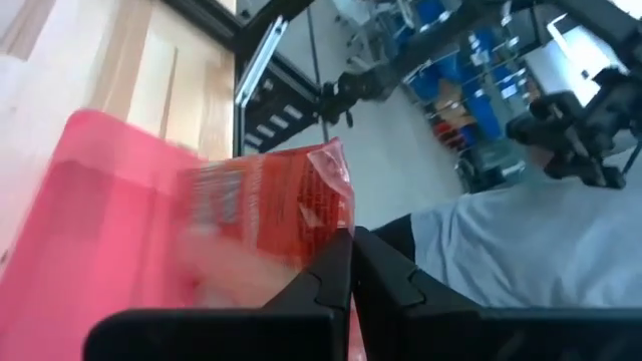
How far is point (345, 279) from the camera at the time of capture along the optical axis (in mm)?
69

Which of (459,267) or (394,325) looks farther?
(459,267)

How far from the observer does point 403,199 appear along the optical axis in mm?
3150

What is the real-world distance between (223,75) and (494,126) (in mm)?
4418

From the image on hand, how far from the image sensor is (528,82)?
4079 millimetres

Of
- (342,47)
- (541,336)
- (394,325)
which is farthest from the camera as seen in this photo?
(342,47)

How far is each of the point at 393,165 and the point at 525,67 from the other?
233.4cm

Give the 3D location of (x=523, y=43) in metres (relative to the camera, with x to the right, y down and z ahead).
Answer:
(2.467, -1.736, 3.969)

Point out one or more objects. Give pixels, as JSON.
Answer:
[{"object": "red packet", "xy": [292, 205]}]

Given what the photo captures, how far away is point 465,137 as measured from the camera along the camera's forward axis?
4.38m

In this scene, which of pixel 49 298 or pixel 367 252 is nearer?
pixel 367 252

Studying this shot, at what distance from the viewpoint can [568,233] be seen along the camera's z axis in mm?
772

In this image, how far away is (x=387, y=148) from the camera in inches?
134.91

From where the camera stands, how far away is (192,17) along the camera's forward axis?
0.52 metres

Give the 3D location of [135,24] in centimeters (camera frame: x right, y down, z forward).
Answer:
(-24.7, -21.1, 42.4)

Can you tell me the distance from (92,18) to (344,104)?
0.48 metres

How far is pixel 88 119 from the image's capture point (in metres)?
0.26

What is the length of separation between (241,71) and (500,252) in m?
0.80
